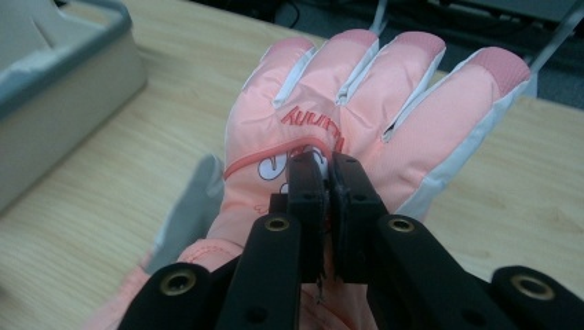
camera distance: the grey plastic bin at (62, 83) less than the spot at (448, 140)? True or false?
false
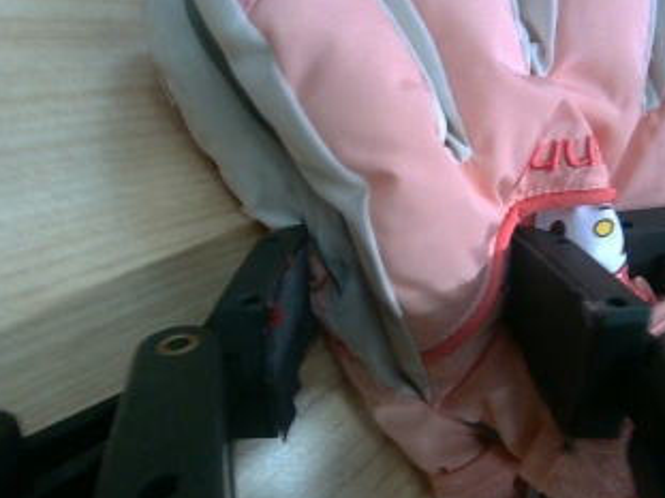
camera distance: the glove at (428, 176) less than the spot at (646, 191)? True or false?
true
